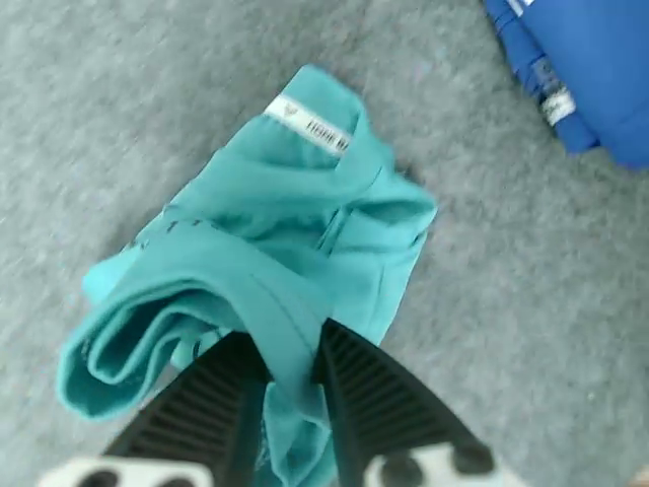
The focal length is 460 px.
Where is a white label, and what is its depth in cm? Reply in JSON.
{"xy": [285, 109], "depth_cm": 20.2}
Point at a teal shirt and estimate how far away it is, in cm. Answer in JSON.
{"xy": [298, 230], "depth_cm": 18.9}
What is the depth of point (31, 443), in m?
0.24
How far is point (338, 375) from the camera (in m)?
0.10
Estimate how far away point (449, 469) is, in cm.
7.3
